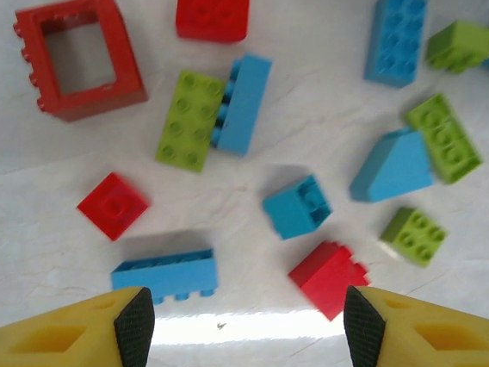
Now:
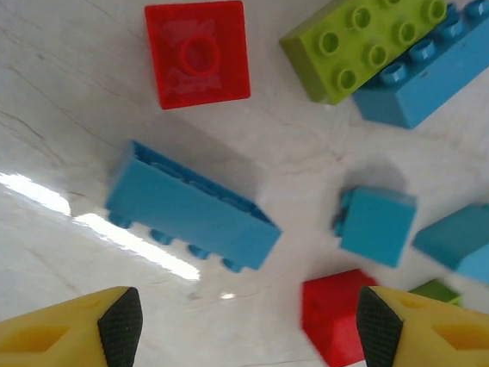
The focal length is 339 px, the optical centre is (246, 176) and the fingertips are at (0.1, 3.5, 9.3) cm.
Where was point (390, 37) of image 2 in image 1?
[200, 120]
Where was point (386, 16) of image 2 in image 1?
[189, 114]
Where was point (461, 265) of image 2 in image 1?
[372, 195]
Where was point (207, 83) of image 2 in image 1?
[125, 215]
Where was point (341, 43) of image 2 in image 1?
[175, 146]
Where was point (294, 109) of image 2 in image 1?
[195, 185]
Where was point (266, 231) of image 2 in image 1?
[211, 262]
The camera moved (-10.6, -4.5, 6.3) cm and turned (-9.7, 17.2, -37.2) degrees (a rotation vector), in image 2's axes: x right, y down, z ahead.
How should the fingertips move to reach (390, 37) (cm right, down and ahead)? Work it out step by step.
In image 1: (200, 120)
Lens distortion: small
Corrected for the turn = (200, 120) rotated by (9.7, -17.2, 37.2) degrees = (161, 3)
Parallax in x = 161 − 390 = -229 px
Pixels from centre = 161 − 246 = -85 px
Depth = (focal length × move right − pixels from centre × move ahead) / parallax = (339 × (-10.6) − (-85) × 6.3) / (-229) = (-3593.4 − (-535.5)) / (-229) = -3057.9 / (-229) = 13.4 cm
Right of the camera = (x − centre x) × depth / focal length = (390 − 246) × 13.4 / 339 = 5.7 cm
Down from the camera = (y − centre y) × depth / focal length = (37 − 176) × 13.4 / 339 = -5.5 cm
From the fingertips = (right, down, depth) − fingertips = (5.7, -5.5, 13.4) − (0.1, 3.5, 9.3) = (5.6, -9.0, 4.1) cm
Between the fingers? no
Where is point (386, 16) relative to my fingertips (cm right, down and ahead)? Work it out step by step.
In image 1: (189, 114)
Lens distortion: small
Corrected for the turn = (189, 114) rotated by (9.7, -17.2, 37.2) degrees = (155, -12)
Parallax in x = 155 − 386 = -231 px
Pixels from centre = 155 − 246 = -91 px
Depth = (focal length × move right − pixels from centre × move ahead) / parallax = (339 × (-10.6) − (-91) × 6.3) / (-231) = (-3593.4 − (-573.3)) / (-231) = -3020.1 / (-231) = 13.1 cm
Right of the camera = (x − centre x) × depth / focal length = (386 − 246) × 13.1 / 339 = 5.4 cm
Down from the camera = (y − centre y) × depth / focal length = (16 − 176) × 13.1 / 339 = -6.2 cm
From the fingertips = (right, down, depth) − fingertips = (5.4, -6.2, 13.1) − (0.1, 3.5, 9.3) = (5.3, -9.7, 3.8) cm
Between the fingers? no
